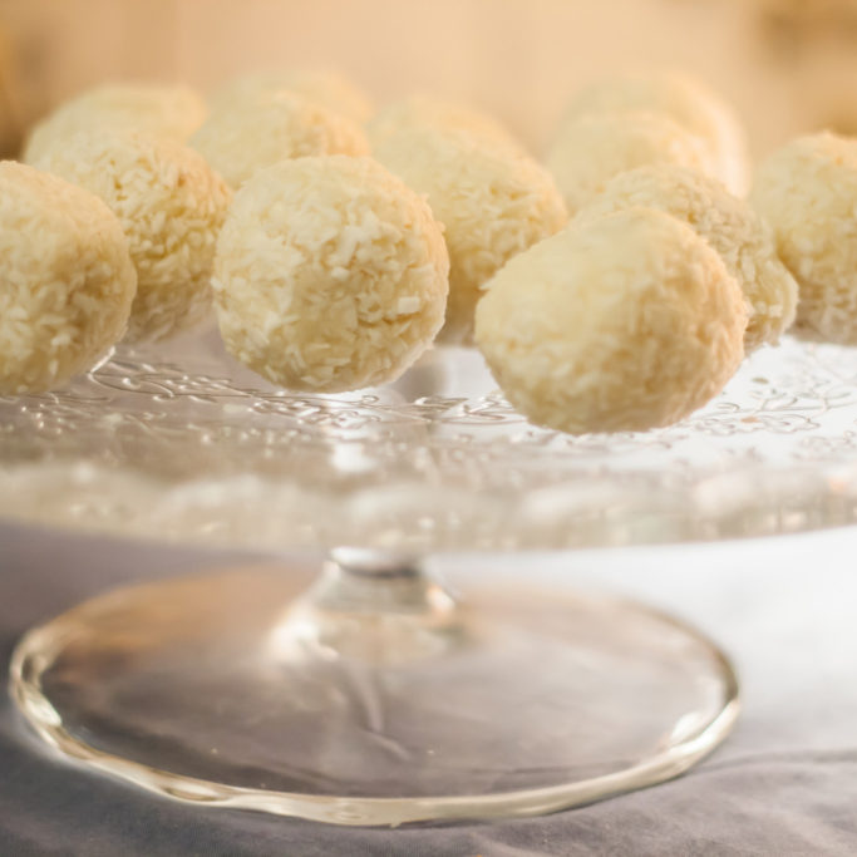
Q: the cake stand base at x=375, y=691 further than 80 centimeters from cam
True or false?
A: False.
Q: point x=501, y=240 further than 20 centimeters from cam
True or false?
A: True.
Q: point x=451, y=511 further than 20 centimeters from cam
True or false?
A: True.
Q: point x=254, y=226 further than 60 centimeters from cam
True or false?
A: False.
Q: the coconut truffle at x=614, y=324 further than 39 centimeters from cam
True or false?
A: False.
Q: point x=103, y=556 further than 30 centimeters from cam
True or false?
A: True.
